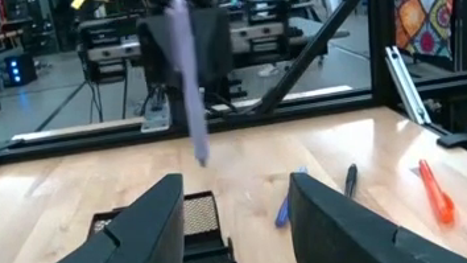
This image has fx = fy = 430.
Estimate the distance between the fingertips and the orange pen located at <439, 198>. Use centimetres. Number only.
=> 41.3
